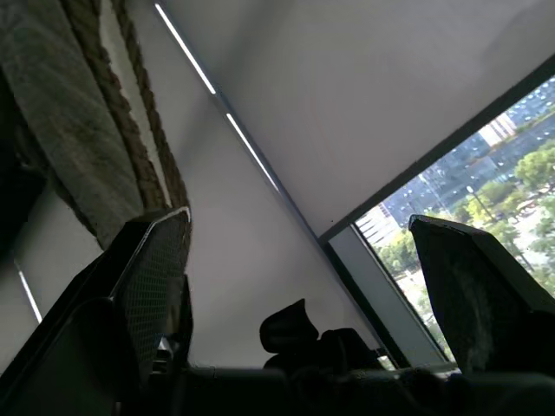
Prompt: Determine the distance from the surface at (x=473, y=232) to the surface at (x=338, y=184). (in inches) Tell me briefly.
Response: 41.0 inches

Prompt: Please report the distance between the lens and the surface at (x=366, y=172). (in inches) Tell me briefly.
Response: I'd say 41.4 inches.

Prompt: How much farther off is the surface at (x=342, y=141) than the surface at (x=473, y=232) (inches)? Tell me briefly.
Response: About 39.1 inches further away.

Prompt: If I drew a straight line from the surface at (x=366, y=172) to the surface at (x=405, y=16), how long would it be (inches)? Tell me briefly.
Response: They're about 17.4 inches apart.

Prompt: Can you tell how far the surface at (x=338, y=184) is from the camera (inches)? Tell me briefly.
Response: Depth: 43.6 inches.

